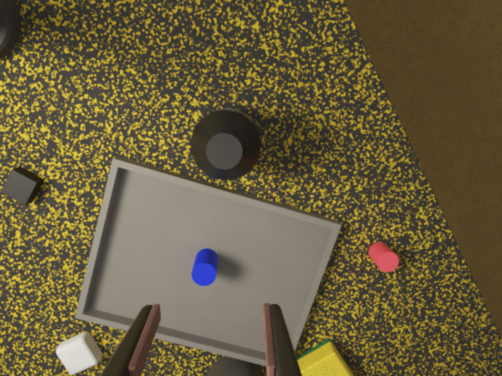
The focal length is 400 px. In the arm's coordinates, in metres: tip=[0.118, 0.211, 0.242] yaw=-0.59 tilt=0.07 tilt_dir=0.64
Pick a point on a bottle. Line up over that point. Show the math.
Bottle: pixel (225, 144)
Where the gripper would land: (230, 166)
Offset right in the image ≈ -0.003 m
Offset up in the image ≈ 0.019 m
Image right, in the arm's axes = (cos(yaw), sin(yaw)) = (cos(-0.59), sin(-0.59)) = (0.831, -0.556)
Image up, in the arm's axes = (-sin(yaw), cos(yaw)) = (0.556, 0.831)
Move = offset right × image right + offset up × image up = -0.003 × (0.831, -0.556) + 0.019 × (0.556, 0.831) = (0.008, 0.017) m
Goal = tip + move = (0.118, 0.211) + (0.008, 0.017) = (0.126, 0.228) m
Distance to move = √(0.008² + 0.017²) = 0.019 m
Lined up already (within 0.02 m)? 0.019 < 0.02, so yes
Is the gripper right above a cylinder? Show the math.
Cylinder: pixel (205, 267)
Where the gripper would land: (230, 166)
Offset right in the image ≈ -0.032 m
Offset up in the image ≈ -0.127 m
Image right, in the arm's axes = (cos(yaw), sin(yaw)) = (cos(-0.59), sin(-0.59)) = (0.831, -0.556)
Image up, in the arm's axes = (-sin(yaw), cos(yaw)) = (0.556, 0.831)
Move = offset right × image right + offset up × image up = -0.032 × (0.831, -0.556) + (-0.127) × (0.556, 0.831) = (-0.097, -0.088) m
Goal = tip + move = (0.118, 0.211) + (-0.097, -0.088) = (0.021, 0.123) m
Distance to move = √((-0.097)² + (-0.088)²) = 0.131 m
Lined up (within 0.02 m)? 0.131 ≥ 0.02, so no
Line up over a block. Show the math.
Block: pixel (22, 186)
Where the gripper would land: (230, 166)
Offset right in the image ≈ -0.235 m
Offset up in the image ≈ -0.038 m
Image right, in the arm's axes = (cos(yaw), sin(yaw)) = (cos(-0.59), sin(-0.59)) = (0.831, -0.556)
Image up, in the arm's axes = (-sin(yaw), cos(yaw)) = (0.556, 0.831)
Move = offset right × image right + offset up × image up = -0.235 × (0.831, -0.556) + (-0.038) × (0.556, 0.831) = (-0.216, 0.099) m
Goal = tip + move = (0.118, 0.211) + (-0.216, 0.099) = (-0.098, 0.310) m
Distance to move = √((-0.216)² + 0.099²) = 0.238 m
Lined up already (within 0.02 m)? 0.238 ≥ 0.02, so no
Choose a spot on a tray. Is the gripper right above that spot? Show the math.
Tray: pixel (166, 245)
Where the gripper would land: (230, 166)
Offset right in the image ≈ -0.082 m
Offset up in the image ≈ -0.117 m
Image right, in the arm's axes = (cos(yaw), sin(yaw)) = (cos(-0.59), sin(-0.59)) = (0.831, -0.556)
Image up, in the arm's axes = (-sin(yaw), cos(yaw)) = (0.556, 0.831)
Move = offset right × image right + offset up × image up = -0.082 × (0.831, -0.556) + (-0.117) × (0.556, 0.831) = (-0.133, -0.052) m
Goal = tip + move = (0.118, 0.211) + (-0.133, -0.052) = (-0.015, 0.159) m
Distance to move = √((-0.133)² + (-0.052)²) = 0.143 m
Lined up (within 0.02 m)? 0.143 ≥ 0.02, so no
